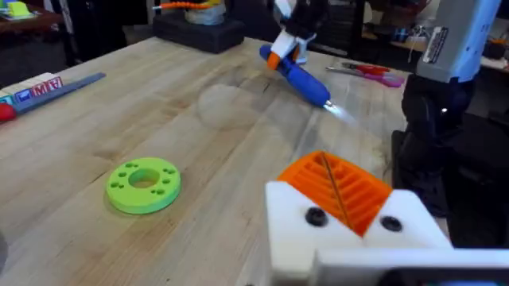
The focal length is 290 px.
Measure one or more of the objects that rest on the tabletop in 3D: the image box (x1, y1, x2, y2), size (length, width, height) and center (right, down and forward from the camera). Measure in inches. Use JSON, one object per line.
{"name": "green plastic disc", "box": [107, 157, 181, 214], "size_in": [3.3, 3.1, 0.8], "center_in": [-5.5, 2.2, 14.5]}

